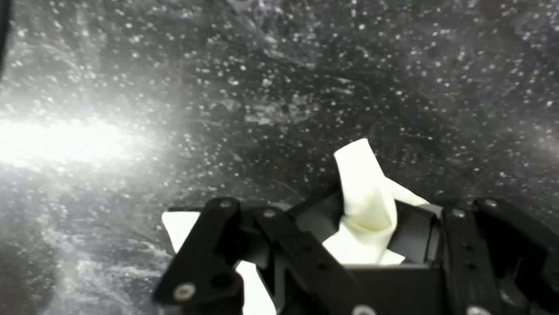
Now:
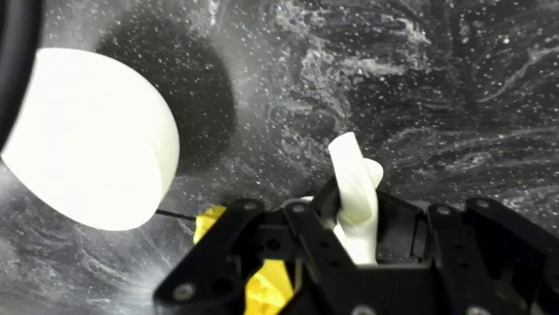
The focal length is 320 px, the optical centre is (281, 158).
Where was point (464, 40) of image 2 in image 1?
hidden
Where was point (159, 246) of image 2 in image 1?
out of view
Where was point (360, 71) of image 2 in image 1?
[128, 275]
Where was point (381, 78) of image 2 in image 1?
[147, 278]
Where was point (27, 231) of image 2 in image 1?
out of view
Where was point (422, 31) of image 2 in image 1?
[164, 250]
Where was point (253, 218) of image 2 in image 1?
on the gripper
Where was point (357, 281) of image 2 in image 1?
on the gripper
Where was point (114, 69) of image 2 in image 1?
out of view
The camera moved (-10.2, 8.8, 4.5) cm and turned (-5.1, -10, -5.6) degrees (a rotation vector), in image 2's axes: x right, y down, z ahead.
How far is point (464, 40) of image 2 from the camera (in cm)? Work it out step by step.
Same point in image 1: hidden, so can't triangulate
Depth ≈ 14.4 cm
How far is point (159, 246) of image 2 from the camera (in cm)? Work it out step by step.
Same point in image 1: out of view, so can't triangulate
Depth ≈ 28.7 cm
